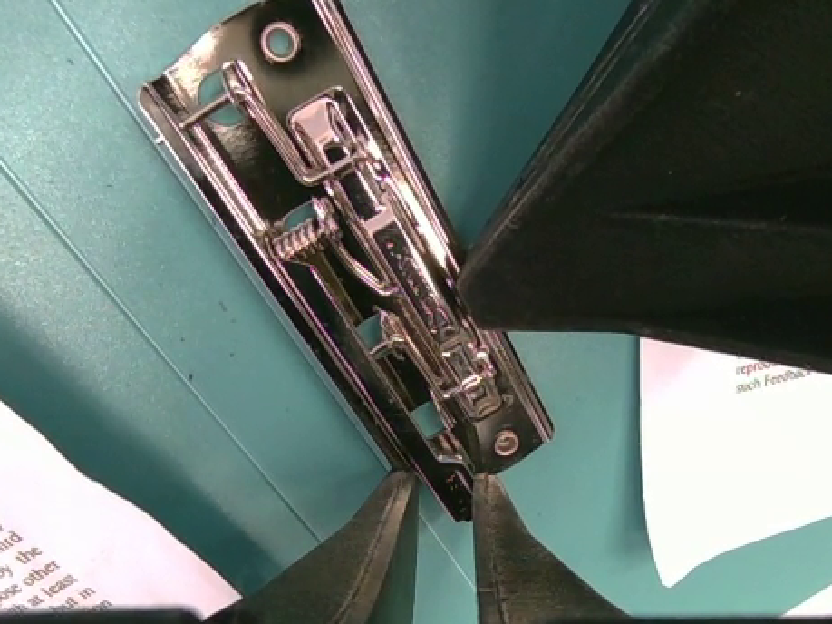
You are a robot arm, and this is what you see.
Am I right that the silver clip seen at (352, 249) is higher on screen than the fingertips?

yes

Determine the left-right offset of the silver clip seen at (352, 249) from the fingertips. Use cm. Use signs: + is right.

-1.6

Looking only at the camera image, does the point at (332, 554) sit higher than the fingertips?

no

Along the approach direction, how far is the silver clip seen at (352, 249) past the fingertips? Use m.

0.016

